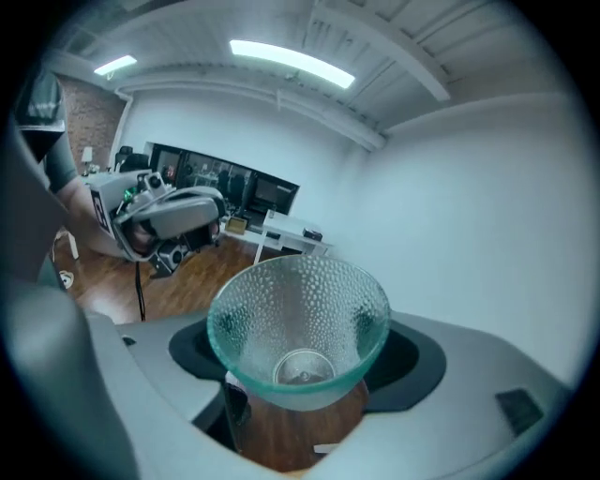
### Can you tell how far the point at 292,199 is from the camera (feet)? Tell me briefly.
Somewhere near 8.2 feet.

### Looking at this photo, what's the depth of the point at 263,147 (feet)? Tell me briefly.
It's roughly 6.8 feet from the lens.

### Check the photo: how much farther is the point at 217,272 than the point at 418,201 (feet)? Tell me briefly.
by 2.0 feet

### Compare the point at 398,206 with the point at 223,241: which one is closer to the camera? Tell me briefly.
It's the point at 398,206.

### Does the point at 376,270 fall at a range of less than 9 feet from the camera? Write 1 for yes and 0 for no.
1

